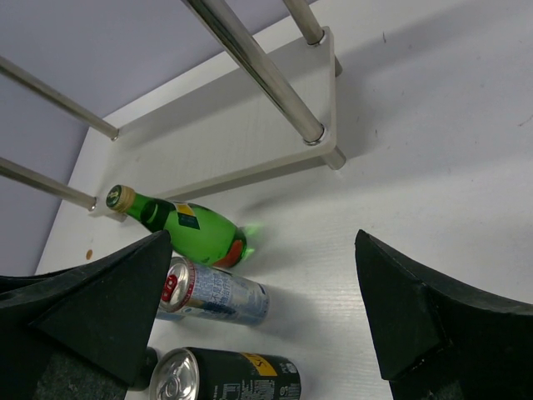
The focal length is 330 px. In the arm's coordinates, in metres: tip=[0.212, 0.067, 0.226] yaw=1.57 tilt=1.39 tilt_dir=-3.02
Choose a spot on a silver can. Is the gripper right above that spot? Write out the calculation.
Silver can: at (198, 291)
Spot straight below the gripper: (400, 306)
Error right in the picture ~ -0.150 m
Error up in the picture ~ 0.011 m
Picture right, in the arm's axes = (cos(yaw), sin(yaw)) = (cos(1.57), sin(1.57)) = (0.001, 1.000)
Picture up, in the arm's axes = (-sin(yaw), cos(yaw)) = (-1.000, 0.001)
Move = error right * picture right + error up * picture up = -0.150 * (0.001, 1.000) + 0.011 * (-1.000, 0.001) = (-0.011, -0.150) m
Target = tip + move = (0.212, 0.067) + (-0.011, -0.150) = (0.201, -0.083) m
Length of the move = sqrt((-0.011)**2 + (-0.150)**2) = 0.150 m
Lined up (within 0.02 m)? 0.150 >= 0.02, so no
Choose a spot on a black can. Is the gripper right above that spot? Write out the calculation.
Black can: at (191, 372)
Spot straight below the gripper: (400, 306)
Error right in the picture ~ -0.117 m
Error up in the picture ~ -0.056 m
Picture right, in the arm's axes = (cos(yaw), sin(yaw)) = (cos(1.57), sin(1.57)) = (0.001, 1.000)
Picture up, in the arm's axes = (-sin(yaw), cos(yaw)) = (-1.000, 0.001)
Move = error right * picture right + error up * picture up = -0.117 * (0.001, 1.000) + (-0.056) * (-1.000, 0.001) = (0.056, -0.117) m
Target = tip + move = (0.212, 0.067) + (0.056, -0.117) = (0.268, -0.050) m
Length of the move = sqrt(0.056**2 + (-0.117)**2) = 0.130 m
Lined up (within 0.02 m)? 0.130 >= 0.02, so no
